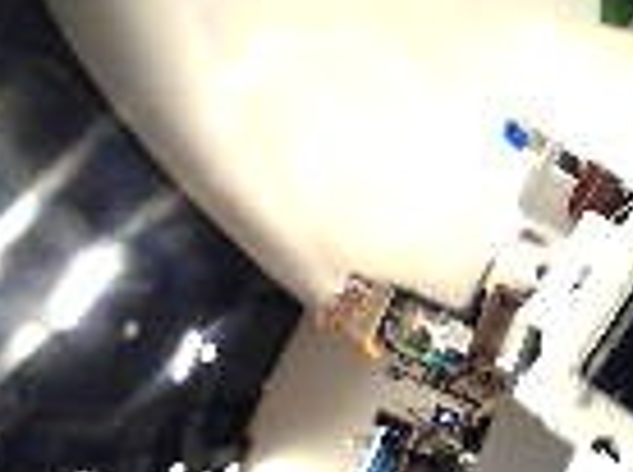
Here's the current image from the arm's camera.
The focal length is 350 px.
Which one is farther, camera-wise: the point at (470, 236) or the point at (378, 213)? The point at (378, 213) is the more distant one.
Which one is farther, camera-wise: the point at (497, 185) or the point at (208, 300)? The point at (208, 300) is the more distant one.
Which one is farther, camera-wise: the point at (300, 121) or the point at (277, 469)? The point at (277, 469) is the more distant one.
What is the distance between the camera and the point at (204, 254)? The camera is 15.8 feet from the point at (204, 254).
